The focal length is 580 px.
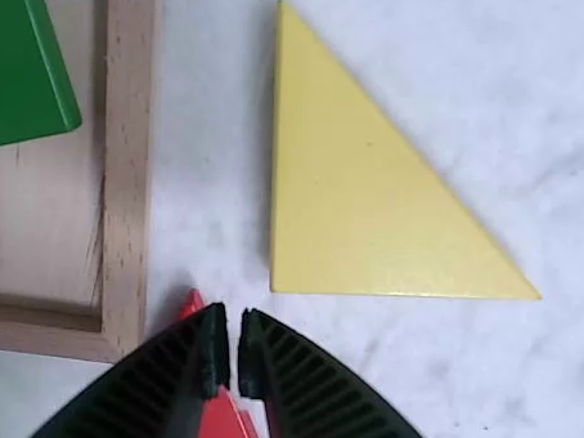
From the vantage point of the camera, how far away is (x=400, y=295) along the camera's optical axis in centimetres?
14.9

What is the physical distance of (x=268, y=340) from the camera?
119 millimetres

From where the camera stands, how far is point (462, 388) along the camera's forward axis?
0.17m

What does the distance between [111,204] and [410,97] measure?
7.7cm

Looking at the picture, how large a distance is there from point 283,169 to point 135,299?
0.05m

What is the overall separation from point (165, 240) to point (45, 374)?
0.06m

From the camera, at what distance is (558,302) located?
16.1 cm

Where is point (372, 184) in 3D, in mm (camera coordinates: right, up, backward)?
(19, 8, -139)

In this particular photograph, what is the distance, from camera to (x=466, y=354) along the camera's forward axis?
16.6cm

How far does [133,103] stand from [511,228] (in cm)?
9.9

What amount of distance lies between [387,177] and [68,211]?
0.08m

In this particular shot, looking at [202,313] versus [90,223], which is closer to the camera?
[202,313]

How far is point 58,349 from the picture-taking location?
15.3 cm

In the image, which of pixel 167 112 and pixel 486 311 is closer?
pixel 167 112

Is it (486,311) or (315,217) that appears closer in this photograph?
(315,217)

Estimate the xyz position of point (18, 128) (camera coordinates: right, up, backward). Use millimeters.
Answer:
(-62, 21, -131)

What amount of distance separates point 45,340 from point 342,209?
0.09m

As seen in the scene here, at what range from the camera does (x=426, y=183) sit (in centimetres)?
14.0

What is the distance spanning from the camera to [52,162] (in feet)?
0.47

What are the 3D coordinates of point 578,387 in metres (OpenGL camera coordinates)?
(0.083, -0.049, -0.171)

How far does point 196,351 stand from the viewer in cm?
11.4
